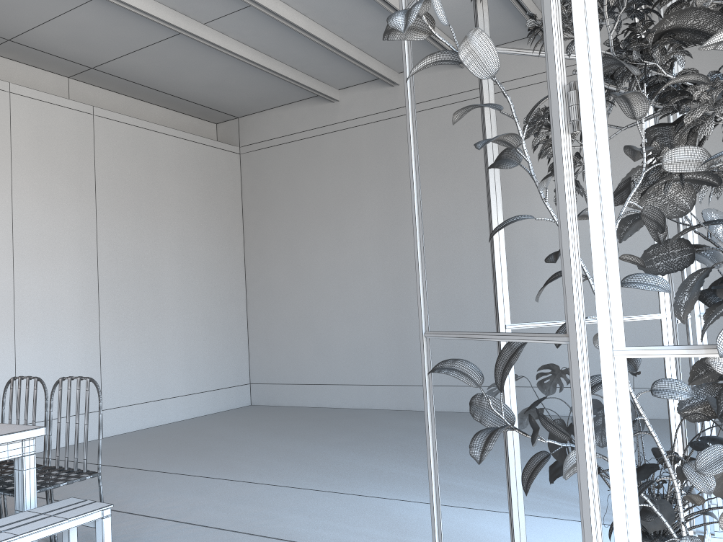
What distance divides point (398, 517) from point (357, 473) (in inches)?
45.6

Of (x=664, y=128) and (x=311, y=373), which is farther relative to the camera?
(x=311, y=373)

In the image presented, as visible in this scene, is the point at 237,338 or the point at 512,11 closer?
the point at 512,11

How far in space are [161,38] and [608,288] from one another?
263 inches

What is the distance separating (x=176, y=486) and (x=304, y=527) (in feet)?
5.13

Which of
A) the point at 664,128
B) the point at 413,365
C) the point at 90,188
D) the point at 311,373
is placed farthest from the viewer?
the point at 311,373

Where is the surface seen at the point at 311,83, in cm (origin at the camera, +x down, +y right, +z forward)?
(-241, -64, 822)

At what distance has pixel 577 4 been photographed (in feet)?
4.43

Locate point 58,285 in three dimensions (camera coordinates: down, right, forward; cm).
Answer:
(15, -331, 697)

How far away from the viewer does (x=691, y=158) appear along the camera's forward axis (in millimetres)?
1710

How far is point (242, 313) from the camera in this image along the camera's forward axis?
943cm

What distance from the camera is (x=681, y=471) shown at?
2.07m

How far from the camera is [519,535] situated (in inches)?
94.2

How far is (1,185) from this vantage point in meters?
6.53

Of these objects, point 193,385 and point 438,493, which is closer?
point 438,493

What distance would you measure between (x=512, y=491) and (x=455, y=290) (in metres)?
5.44

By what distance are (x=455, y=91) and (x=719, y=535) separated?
5828mm

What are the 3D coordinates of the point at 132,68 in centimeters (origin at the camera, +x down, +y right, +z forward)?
(-242, -275, 765)

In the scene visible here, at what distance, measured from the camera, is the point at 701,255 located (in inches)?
96.7

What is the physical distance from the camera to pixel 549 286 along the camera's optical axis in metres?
7.19

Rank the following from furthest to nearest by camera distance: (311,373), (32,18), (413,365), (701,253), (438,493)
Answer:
(311,373) > (413,365) > (32,18) > (701,253) > (438,493)

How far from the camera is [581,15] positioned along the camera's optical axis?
4.42ft

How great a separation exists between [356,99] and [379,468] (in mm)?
5238
